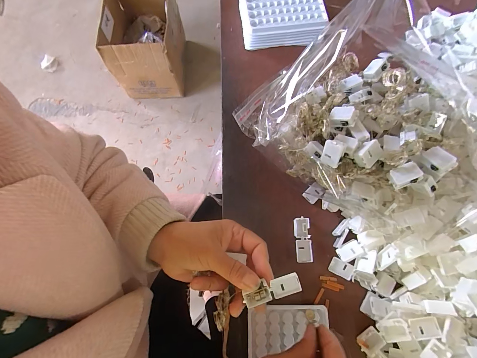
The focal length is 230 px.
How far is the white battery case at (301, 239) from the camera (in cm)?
30.0
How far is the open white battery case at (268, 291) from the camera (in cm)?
22.1
